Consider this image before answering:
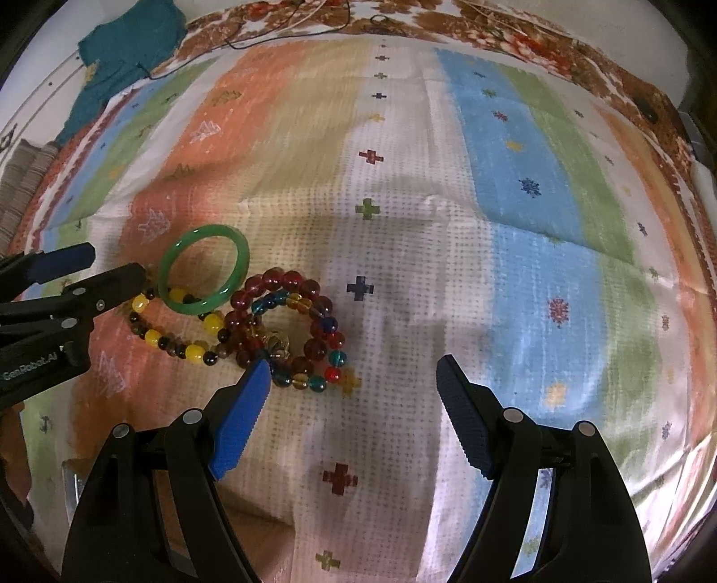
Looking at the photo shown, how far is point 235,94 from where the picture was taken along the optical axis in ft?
0.840

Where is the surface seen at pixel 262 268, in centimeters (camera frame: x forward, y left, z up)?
(17.5, 6.3, 1.6)

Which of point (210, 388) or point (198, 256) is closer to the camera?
point (210, 388)

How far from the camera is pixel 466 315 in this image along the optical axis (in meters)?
0.158

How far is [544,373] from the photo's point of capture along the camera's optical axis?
0.474 ft

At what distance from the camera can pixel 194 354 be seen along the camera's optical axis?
15.0cm

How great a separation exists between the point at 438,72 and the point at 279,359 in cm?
38.3

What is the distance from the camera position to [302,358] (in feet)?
0.502

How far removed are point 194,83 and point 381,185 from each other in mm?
392

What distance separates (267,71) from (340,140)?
0.703ft

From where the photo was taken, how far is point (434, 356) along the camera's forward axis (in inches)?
5.95

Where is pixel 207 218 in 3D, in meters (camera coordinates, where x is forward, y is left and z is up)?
(0.191, 0.120, 0.060)

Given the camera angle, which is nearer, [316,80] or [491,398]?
[491,398]

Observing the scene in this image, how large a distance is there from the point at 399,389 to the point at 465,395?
68 mm

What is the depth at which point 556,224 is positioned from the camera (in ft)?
0.596

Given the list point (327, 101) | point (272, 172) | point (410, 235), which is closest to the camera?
point (410, 235)

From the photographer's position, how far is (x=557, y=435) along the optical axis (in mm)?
61

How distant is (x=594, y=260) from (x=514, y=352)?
0.124 metres

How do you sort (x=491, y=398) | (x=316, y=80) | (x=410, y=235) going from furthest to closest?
(x=316, y=80) → (x=410, y=235) → (x=491, y=398)

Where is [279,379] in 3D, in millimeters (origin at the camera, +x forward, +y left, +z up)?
(148, 45, -49)

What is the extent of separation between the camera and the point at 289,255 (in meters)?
0.177

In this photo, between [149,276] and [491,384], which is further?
[149,276]

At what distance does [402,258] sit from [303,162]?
11.5 centimetres
